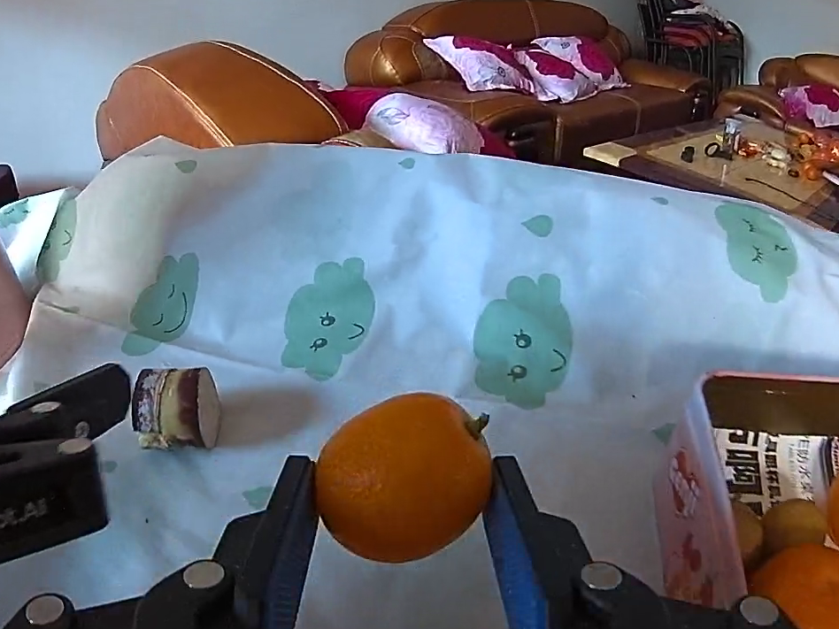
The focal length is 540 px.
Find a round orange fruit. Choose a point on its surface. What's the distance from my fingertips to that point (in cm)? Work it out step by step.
Where the fingertips would meet: pixel (401, 481), depth: about 12.9 cm
Round orange fruit: pixel (402, 474), depth: about 10.3 cm
Forward = object depth - fingertip depth = 10.3 - 12.9 = -2.6 cm
Right of the fingertips: about 0.0 cm
Down from the fingertips: about -0.9 cm
Distance = sqrt(forward^2 + right^2 + down^2) = sqrt((-2.6)^2 + 0.0^2 + (-0.9)^2) = 2.8 cm
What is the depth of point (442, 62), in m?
2.19
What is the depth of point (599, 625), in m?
0.07
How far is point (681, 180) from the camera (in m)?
1.30
